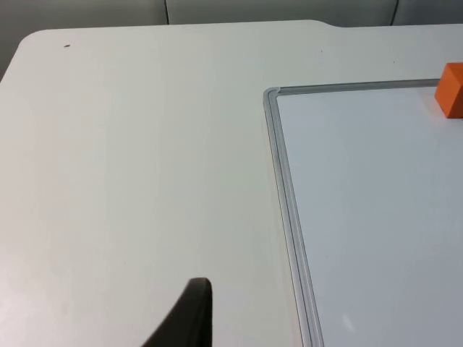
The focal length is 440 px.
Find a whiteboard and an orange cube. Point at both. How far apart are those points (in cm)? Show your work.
Whiteboard: pixel (369, 159), depth ≈ 52.0 cm
Orange cube: pixel (449, 93), depth ≈ 55.2 cm
Offset in the image plane ≈ 13.6 cm
Depth offset = 55.2 − 52.0 = 3.2 cm
Total distance = √(offset in the image plane² + depth offset²) = √(13.6² + 3.2²) = 14.0 cm
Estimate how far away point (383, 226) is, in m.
0.457
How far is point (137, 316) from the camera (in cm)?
39.1
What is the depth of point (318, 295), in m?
0.408
